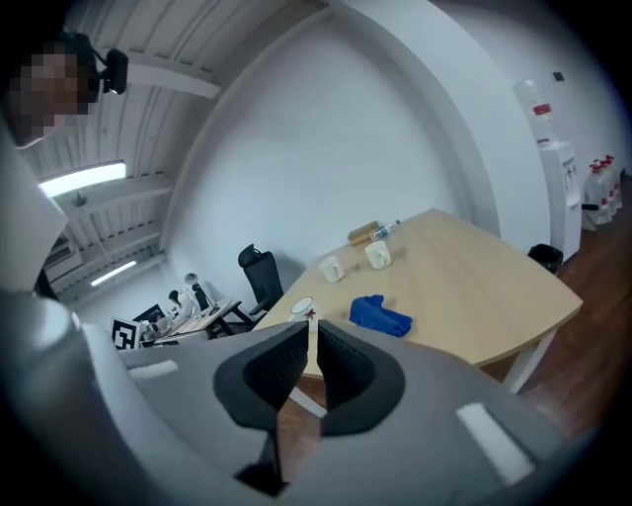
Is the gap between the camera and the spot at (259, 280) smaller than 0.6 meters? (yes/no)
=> no
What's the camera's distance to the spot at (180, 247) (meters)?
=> About 2.384 meters from the camera.
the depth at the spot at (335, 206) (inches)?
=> The camera is 43.3 inches from the spot at (335, 206).
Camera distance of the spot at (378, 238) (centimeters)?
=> Roughly 89.1 centimeters.
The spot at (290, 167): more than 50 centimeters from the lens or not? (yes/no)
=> yes
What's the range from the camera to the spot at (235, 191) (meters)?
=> Estimated at 1.384 meters.
